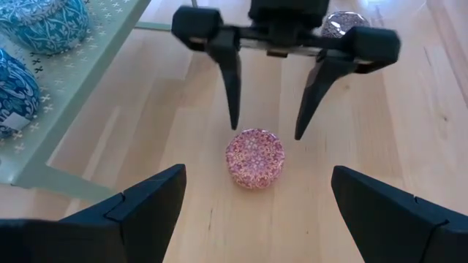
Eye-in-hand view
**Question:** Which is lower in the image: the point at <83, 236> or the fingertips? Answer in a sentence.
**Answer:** The point at <83, 236> is lower in the image.

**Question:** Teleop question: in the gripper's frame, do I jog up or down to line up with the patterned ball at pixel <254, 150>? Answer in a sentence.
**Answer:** Go down.

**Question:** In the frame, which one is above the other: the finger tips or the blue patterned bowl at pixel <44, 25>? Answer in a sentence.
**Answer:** In the frame, the blue patterned bowl at pixel <44, 25> is above the finger tips.

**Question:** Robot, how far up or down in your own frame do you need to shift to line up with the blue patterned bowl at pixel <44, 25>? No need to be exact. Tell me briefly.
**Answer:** Estimate: 71 millimetres up.

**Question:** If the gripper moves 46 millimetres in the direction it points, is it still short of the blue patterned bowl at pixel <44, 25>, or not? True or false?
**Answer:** True

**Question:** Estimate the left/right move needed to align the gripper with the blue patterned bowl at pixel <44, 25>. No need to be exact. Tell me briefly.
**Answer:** 148 millimetres left.

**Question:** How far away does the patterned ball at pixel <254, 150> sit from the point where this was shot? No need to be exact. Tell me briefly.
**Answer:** Approximately 248 millimetres.

